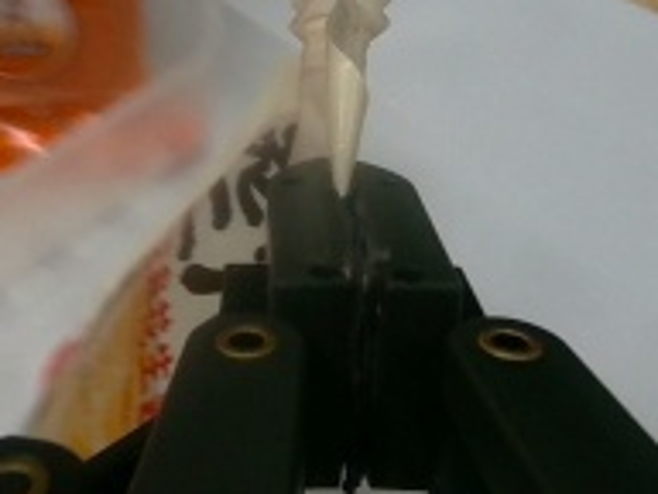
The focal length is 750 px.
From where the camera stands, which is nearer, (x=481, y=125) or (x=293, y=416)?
(x=293, y=416)

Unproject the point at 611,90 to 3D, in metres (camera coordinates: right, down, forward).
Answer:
(0.109, -0.061, 0.297)

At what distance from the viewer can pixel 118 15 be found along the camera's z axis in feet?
0.80

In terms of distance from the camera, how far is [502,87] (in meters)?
0.30

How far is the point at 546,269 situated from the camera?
248mm

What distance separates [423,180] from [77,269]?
0.12m

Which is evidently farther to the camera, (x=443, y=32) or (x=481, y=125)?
(x=443, y=32)

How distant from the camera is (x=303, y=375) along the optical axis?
0.227 ft

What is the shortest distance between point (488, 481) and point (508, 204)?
0.672 ft

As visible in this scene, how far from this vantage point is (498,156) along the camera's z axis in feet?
0.91

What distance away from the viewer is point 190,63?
0.22 meters

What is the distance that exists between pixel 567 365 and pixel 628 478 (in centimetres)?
1.5

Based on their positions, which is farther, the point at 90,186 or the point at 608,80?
the point at 608,80

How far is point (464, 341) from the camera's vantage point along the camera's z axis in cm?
7.6

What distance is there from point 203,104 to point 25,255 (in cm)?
7.7

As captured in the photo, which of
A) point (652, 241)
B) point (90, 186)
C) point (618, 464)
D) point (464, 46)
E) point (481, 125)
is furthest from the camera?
point (464, 46)

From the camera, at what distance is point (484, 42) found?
31.1 centimetres

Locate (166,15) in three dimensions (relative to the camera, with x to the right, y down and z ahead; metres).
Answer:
(-0.057, -0.080, 0.250)

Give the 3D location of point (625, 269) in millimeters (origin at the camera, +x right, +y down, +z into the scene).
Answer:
(94, 7, 249)

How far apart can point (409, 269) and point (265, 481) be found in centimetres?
3.3

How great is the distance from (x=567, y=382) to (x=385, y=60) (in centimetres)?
25.0

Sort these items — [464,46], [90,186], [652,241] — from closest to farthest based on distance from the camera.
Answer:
[90,186], [652,241], [464,46]

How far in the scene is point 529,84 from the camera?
299 millimetres
